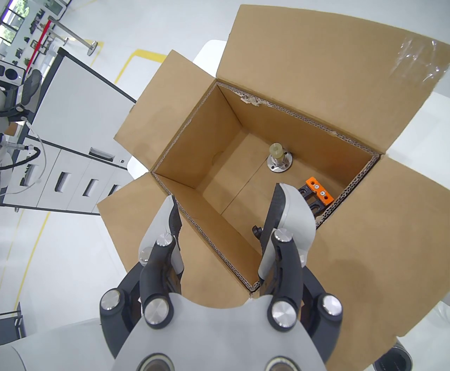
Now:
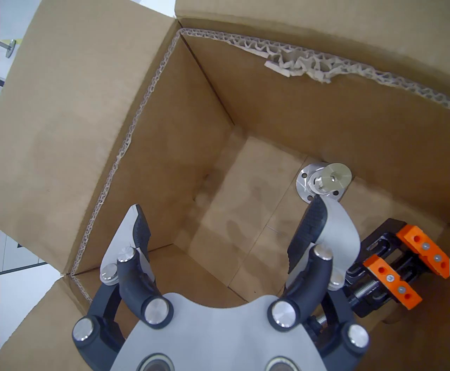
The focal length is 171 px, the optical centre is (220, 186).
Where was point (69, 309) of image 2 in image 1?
[151, 180]
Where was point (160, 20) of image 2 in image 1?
[209, 77]
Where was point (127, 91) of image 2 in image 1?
[192, 102]
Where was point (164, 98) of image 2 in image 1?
[205, 107]
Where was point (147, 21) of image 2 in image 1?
[204, 77]
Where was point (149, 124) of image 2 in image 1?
[197, 116]
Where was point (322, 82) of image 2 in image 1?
[259, 105]
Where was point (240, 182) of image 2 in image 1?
[239, 157]
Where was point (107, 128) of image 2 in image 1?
[182, 115]
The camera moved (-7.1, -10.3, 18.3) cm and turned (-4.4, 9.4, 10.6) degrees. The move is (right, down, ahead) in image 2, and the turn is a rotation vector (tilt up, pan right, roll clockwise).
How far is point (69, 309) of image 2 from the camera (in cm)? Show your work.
Same point in image 1: (151, 180)
Lens distortion: too large to triangulate
Depth ≈ 13.0 cm
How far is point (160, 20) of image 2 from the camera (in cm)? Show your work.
Same point in image 1: (209, 77)
Lens distortion: too large to triangulate
Depth ≈ 11.8 cm
